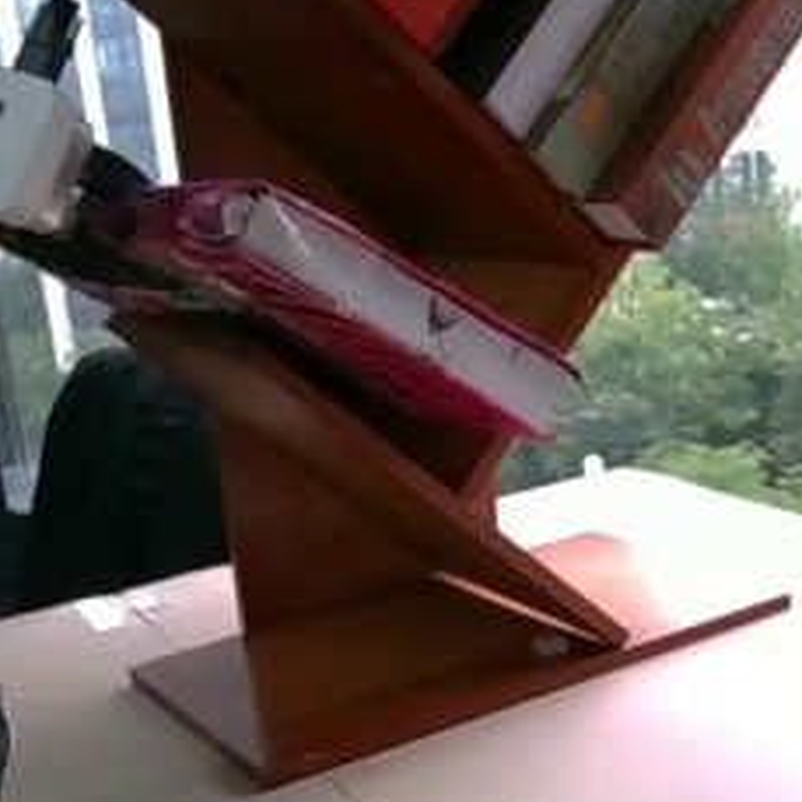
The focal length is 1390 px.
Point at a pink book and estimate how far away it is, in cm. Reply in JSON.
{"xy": [243, 246], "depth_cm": 40.5}
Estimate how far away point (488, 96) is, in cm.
48.3
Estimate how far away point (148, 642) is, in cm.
67.9
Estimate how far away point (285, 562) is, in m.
0.658
